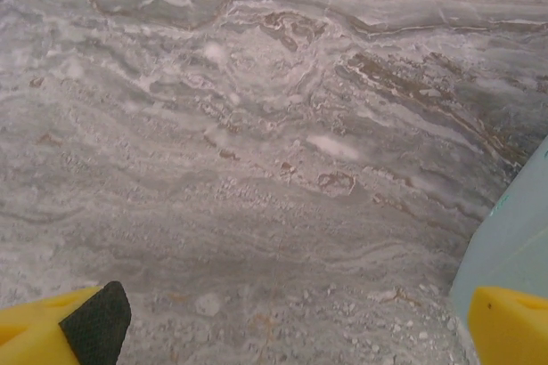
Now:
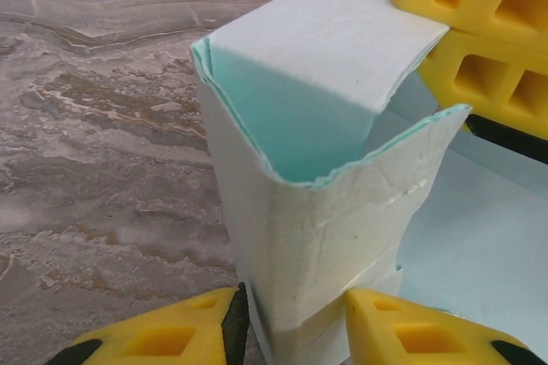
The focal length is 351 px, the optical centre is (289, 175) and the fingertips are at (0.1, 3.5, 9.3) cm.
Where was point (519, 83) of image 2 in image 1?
out of view
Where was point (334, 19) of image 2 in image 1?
out of view
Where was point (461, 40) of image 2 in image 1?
out of view
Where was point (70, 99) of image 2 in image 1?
[365, 75]
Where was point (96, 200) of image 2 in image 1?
[395, 153]
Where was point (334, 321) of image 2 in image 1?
out of view
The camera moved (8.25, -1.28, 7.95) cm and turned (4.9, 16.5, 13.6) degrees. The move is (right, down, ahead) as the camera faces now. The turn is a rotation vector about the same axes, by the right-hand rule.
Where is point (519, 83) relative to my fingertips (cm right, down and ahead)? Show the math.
In image 1: out of view, so can't triangulate
Depth ≈ 8.7 cm
Right of the camera = (x − centre x) × depth ÷ focal length = (519 − 289) × 8.7 ÷ 351 = 5.7 cm
Down from the camera = (y − centre y) × depth ÷ focal length = (83 − 175) × 8.7 ÷ 351 = -2.3 cm
Offset = (right, down, depth) − fingertips = (5.7, -2.3, 8.7) − (0.1, 3.5, 9.3) = (5.6, -5.8, -0.6) cm
Would closing now pinch that exact spot? no
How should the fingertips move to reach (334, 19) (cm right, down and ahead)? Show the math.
In image 1: out of view, so can't triangulate
Depth ≈ 7.7 cm
Right of the camera = (x − centre x) × depth ÷ focal length = (334 − 289) × 7.7 ÷ 351 = 1.0 cm
Down from the camera = (y − centre y) × depth ÷ focal length = (19 − 175) × 7.7 ÷ 351 = -3.4 cm
Offset = (right, down, depth) − fingertips = (1.0, -3.4, 7.7) − (0.1, 3.5, 9.3) = (0.9, -6.9, -1.6) cm
Would closing now pinch that exact spot? no
